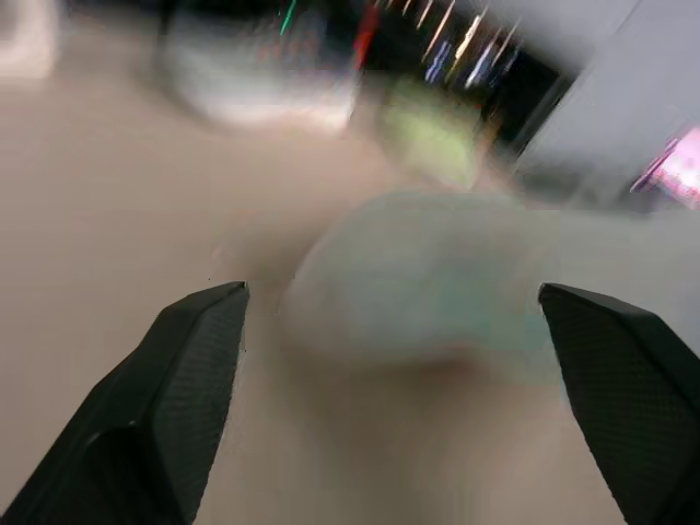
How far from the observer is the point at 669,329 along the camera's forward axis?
0.07 metres

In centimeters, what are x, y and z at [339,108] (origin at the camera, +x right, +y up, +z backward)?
(-1.2, 19.8, -54.7)

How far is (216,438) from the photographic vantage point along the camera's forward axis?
0.08m

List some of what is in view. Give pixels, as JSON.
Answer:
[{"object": "bag", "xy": [426, 273]}]

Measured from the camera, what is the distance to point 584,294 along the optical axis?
0.09 metres

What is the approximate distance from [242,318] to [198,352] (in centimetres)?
2.6

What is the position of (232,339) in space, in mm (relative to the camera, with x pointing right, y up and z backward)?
(-25, -16, -91)

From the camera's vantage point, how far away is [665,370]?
0.213 ft

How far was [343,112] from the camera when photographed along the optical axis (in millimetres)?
555

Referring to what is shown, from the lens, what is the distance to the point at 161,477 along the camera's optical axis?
0.06 m

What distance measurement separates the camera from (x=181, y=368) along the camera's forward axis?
0.07 metres

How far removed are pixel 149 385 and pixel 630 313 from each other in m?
0.08

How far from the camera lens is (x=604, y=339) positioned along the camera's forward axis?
0.08 m

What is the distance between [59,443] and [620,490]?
0.09 metres
